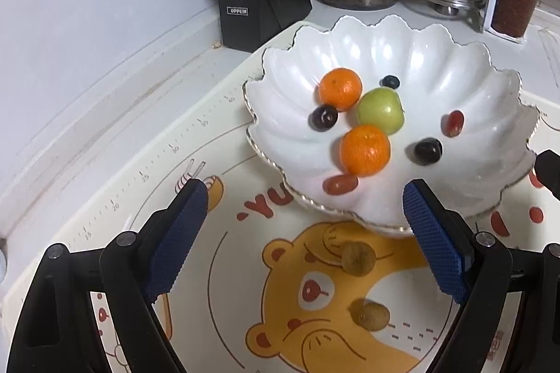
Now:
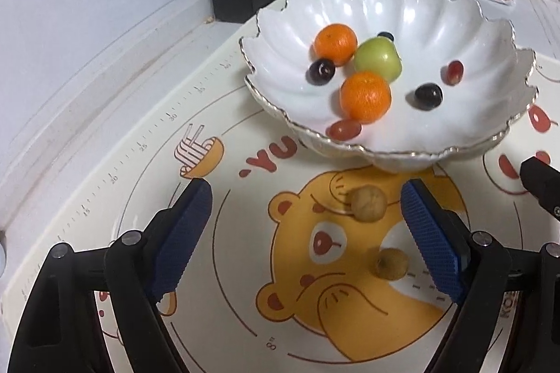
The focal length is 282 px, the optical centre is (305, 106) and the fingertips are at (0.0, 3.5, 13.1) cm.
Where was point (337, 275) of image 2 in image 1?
[322, 321]
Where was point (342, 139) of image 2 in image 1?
[338, 194]
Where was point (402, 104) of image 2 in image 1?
[400, 158]
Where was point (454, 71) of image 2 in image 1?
[454, 123]
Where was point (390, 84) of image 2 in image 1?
[391, 137]
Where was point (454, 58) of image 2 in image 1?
[456, 108]
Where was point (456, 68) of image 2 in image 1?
[457, 119]
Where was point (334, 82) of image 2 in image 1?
[336, 129]
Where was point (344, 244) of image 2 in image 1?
[332, 293]
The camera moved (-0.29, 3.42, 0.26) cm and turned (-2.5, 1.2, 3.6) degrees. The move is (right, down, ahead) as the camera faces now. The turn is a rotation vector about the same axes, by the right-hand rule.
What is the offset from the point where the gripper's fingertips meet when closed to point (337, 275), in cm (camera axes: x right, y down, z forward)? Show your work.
Same point in image 1: (322, 321)
Lens distortion: too large to triangulate
Depth ≈ 16.5 cm
Right of the camera ≈ 2.2 cm
Down from the camera ≈ 11.5 cm
From the fingertips = (right, down, depth) - fingertips = (2.2, 11.5, 16.5) - (0.0, 3.5, 13.1) = (2.2, 8.0, 3.4) cm
If I closed now, would that point be between the fingertips? no
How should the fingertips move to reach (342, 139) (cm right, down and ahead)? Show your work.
Same point in image 1: (338, 194)
Lens distortion: too large to triangulate
Depth ≈ 22.3 cm
Right of the camera = (x - centre x) × depth / focal length = (342 - 305) × 22.3 / 282 = 2.9 cm
Down from the camera = (y - centre y) × depth / focal length = (139 - 106) × 22.3 / 282 = 2.6 cm
From the fingertips = (right, down, depth) - fingertips = (2.9, 2.6, 22.3) - (0.0, 3.5, 13.1) = (2.9, -0.9, 9.2) cm
If I closed now, would that point be between the fingertips? no
